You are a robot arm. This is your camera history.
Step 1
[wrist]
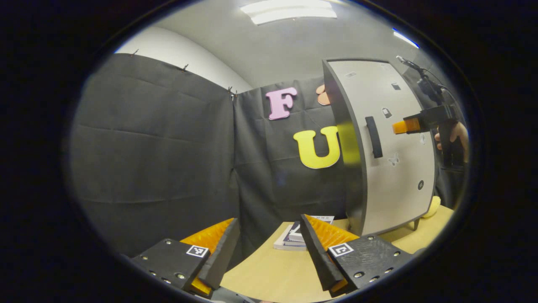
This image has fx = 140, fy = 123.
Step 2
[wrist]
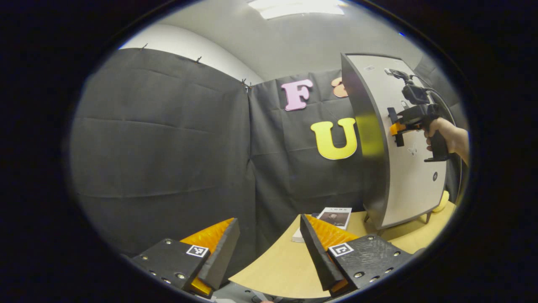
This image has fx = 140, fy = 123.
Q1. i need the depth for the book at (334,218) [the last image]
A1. 607 mm

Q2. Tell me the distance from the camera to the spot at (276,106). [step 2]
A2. 1158 mm

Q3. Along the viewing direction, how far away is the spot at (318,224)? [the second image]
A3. 114 mm

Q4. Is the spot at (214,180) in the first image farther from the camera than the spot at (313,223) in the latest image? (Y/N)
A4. Y

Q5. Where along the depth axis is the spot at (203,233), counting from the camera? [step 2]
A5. 96 mm

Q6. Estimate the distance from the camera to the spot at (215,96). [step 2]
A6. 916 mm

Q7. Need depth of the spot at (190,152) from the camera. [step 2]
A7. 710 mm

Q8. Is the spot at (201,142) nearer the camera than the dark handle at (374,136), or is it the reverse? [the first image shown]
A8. The dark handle at (374,136)

